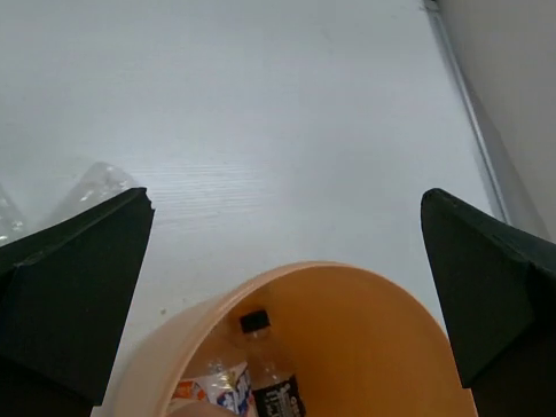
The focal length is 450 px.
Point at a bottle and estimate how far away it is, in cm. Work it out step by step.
Location: (278, 399)
Opposite edges: (250, 372), (290, 360)
Span in pixels = sqrt((290 - 250)**2 + (372 - 360)**2) = 42 px
Actual span ~ 4.4 cm
Depth = focal length * actual span / span in pixels = 450 * 4.4 / 42 = 47.1 cm
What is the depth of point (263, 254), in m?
0.546
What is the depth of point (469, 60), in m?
0.896
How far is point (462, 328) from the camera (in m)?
0.114
